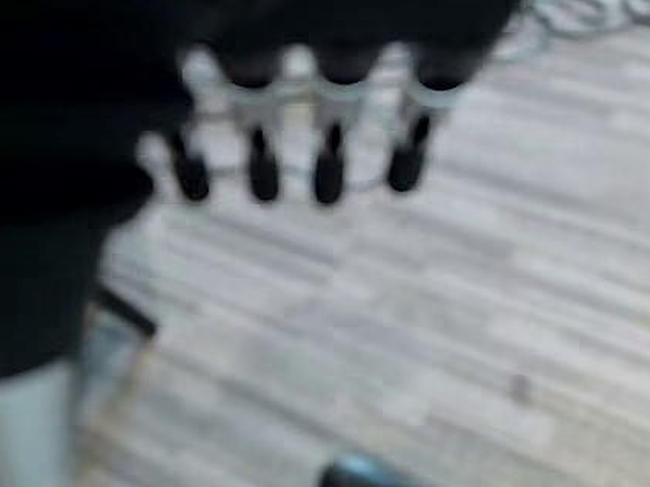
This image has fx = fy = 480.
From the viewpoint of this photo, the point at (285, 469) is 56.8 cm away.
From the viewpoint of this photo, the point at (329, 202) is 18.2 cm away.
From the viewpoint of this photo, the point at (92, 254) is 7.5 cm away.
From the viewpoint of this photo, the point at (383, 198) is 75.3 cm away.
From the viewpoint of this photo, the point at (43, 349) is 8.1 cm away.
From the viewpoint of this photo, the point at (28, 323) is 7.6 cm away.
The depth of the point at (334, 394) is 60.7 cm.
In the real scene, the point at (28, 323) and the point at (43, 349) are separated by 0.8 cm, point to point.
